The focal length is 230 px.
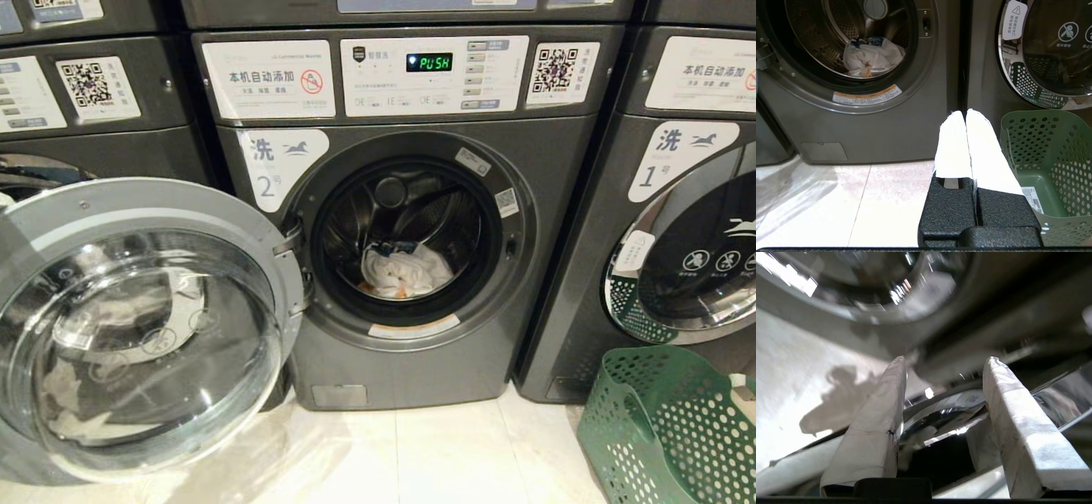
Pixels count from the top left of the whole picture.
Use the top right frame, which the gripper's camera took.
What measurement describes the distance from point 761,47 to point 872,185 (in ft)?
1.919

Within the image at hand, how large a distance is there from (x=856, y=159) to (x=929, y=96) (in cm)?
43.7

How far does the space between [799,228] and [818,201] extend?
0.349ft

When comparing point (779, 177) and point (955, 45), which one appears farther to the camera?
point (779, 177)

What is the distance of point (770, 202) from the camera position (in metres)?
0.911

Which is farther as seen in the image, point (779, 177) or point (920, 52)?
point (779, 177)

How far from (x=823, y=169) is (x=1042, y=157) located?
0.912 m

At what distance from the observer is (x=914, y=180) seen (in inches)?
36.51

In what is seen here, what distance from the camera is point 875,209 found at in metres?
0.847

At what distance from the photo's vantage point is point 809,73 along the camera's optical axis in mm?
773

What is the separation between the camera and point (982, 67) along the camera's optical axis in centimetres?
67.4

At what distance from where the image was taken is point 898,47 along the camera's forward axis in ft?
2.906

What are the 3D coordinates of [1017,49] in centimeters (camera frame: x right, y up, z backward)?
(26.2, 21.7, -61.5)

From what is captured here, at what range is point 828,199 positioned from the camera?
2.943ft

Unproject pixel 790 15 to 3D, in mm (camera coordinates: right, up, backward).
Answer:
(-424, 353, -758)

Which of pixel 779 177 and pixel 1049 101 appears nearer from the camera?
pixel 1049 101

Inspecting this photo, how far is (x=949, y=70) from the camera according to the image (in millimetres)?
724
